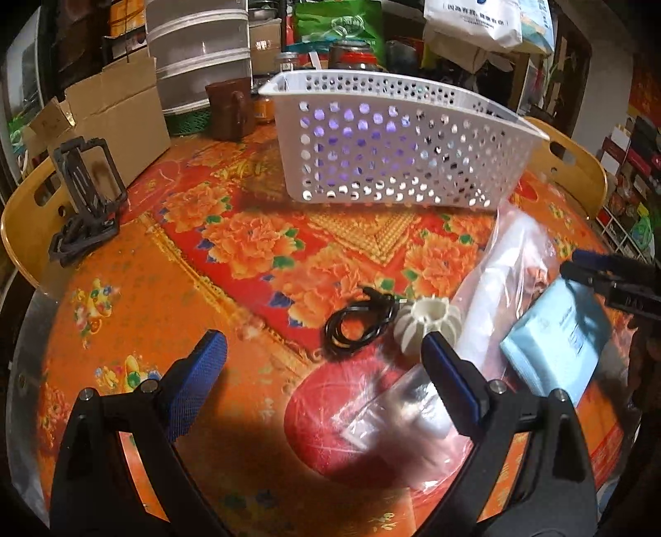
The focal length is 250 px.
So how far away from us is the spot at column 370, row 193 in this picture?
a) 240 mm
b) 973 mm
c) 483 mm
a
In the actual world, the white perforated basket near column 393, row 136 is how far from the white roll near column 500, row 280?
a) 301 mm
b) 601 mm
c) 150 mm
c
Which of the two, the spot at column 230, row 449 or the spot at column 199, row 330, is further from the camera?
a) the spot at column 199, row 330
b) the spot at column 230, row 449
a
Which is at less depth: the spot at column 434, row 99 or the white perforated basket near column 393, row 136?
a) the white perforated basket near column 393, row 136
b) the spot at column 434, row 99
a
